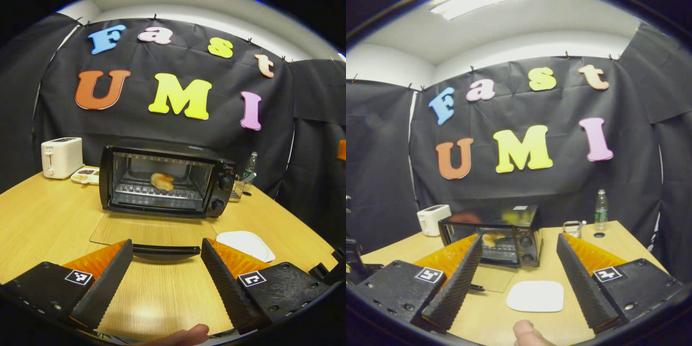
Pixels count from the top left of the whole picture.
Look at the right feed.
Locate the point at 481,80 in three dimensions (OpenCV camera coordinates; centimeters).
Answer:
(-32.5, -93.1, 110.9)

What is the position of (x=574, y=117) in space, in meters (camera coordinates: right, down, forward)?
(0.357, -0.404, 0.900)

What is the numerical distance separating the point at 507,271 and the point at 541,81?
1.315 m

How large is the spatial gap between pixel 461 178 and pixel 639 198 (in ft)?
3.907

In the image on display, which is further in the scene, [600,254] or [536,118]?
[536,118]

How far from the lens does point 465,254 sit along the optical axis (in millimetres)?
105

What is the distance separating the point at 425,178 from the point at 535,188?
0.895m

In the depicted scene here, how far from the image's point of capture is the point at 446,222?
485mm

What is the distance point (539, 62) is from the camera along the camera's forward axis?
3.302ft

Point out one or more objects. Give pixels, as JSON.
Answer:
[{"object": "bare plate", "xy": [536, 295]}]

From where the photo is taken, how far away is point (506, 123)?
40.56 inches

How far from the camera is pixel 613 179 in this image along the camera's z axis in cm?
78.3

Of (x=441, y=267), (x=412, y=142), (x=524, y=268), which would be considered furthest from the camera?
(x=412, y=142)

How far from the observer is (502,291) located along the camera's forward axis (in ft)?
1.008

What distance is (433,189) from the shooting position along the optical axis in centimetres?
110.3

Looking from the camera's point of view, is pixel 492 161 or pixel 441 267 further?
pixel 492 161

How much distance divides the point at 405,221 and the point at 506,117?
1206 millimetres

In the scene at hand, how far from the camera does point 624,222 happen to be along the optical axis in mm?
741
